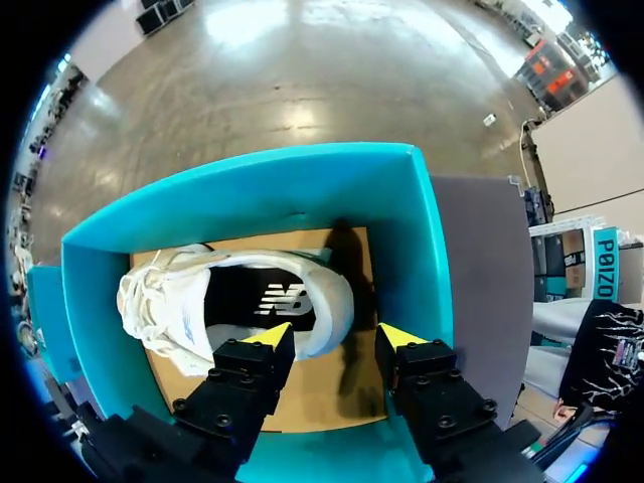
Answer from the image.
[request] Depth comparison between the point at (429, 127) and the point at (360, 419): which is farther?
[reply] the point at (429, 127)
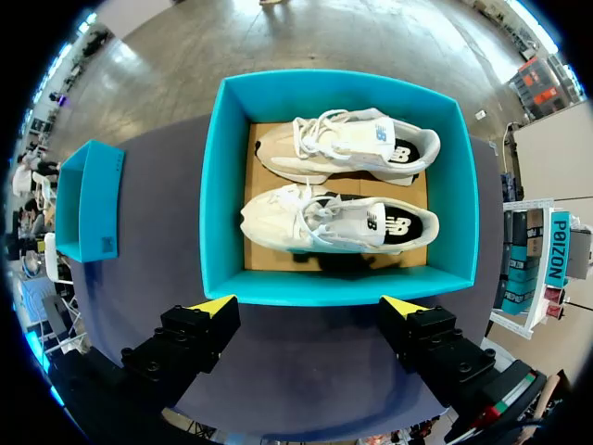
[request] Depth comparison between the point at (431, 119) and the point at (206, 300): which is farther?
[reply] the point at (206, 300)
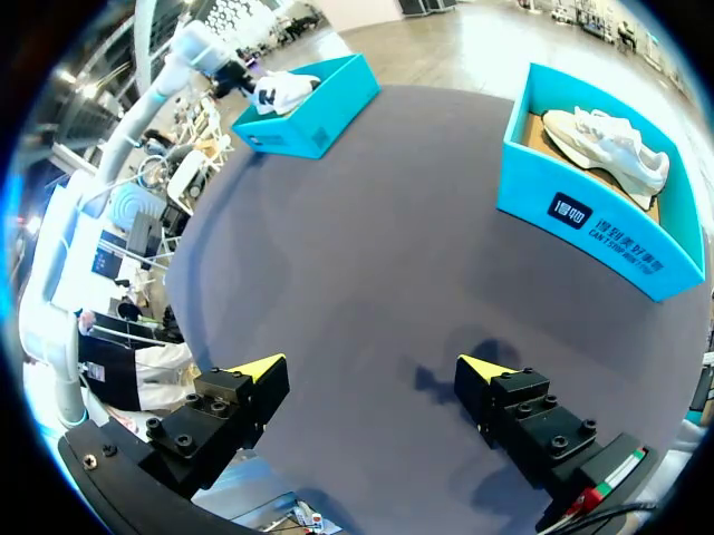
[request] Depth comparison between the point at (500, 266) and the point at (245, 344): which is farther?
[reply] the point at (245, 344)
